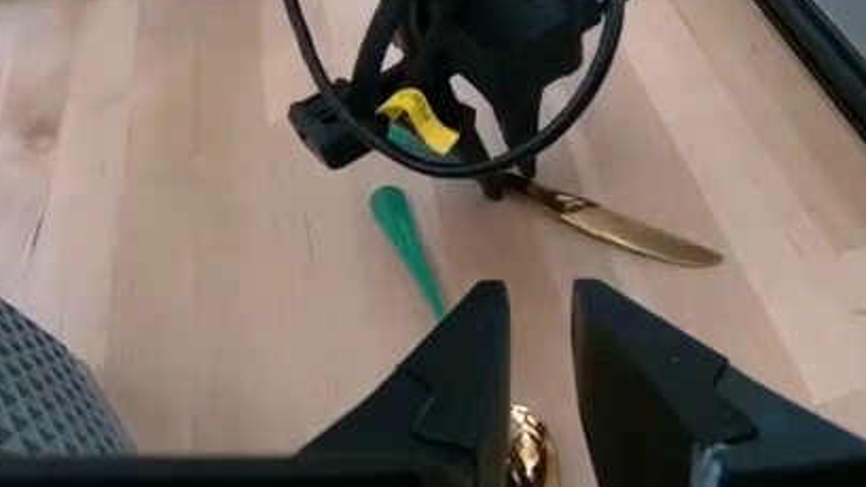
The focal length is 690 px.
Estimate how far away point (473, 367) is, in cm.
7.5
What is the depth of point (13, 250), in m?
0.407
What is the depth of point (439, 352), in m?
0.079
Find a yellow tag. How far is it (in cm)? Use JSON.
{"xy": [407, 104], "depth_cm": 31.2}
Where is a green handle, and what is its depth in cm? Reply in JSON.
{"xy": [388, 204], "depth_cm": 39.3}
